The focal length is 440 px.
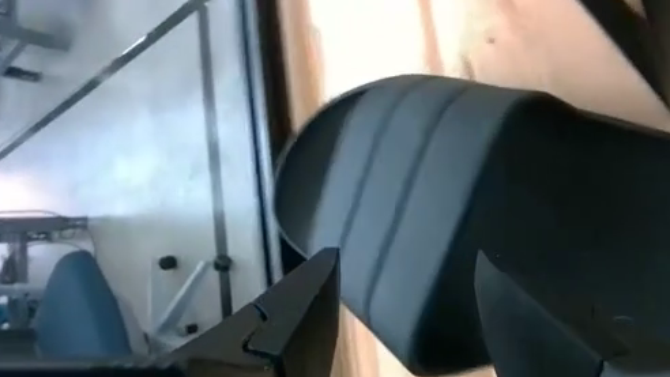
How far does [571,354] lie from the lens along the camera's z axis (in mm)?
60

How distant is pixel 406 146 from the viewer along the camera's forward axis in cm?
13.9

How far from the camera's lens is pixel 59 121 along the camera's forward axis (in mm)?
3016

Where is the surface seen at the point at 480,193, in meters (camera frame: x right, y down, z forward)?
(0.041, 0.002, 0.121)

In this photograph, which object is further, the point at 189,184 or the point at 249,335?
the point at 189,184

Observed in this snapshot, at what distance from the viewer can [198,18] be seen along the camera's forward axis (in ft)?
6.54

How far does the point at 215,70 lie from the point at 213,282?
34.10 inches

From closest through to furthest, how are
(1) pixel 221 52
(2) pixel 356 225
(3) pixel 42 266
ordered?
(2) pixel 356 225 < (1) pixel 221 52 < (3) pixel 42 266

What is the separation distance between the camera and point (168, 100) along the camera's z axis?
6.951 feet

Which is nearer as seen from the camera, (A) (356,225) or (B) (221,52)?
(A) (356,225)

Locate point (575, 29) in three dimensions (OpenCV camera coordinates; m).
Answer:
(0.089, -0.059, 0.156)

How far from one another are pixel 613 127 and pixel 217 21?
198.0 cm

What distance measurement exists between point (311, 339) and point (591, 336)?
0.04m

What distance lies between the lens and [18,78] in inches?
132.47

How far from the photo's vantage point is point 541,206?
0.12 metres

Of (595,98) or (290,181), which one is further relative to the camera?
(290,181)

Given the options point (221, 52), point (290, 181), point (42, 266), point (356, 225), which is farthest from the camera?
point (42, 266)

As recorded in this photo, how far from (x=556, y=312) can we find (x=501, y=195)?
58 mm

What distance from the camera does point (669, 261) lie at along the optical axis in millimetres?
113

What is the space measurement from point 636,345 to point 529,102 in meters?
0.08

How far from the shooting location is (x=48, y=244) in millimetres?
2614

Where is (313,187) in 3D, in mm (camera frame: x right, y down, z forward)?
(-9, -1, 196)

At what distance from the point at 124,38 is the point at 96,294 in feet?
5.17
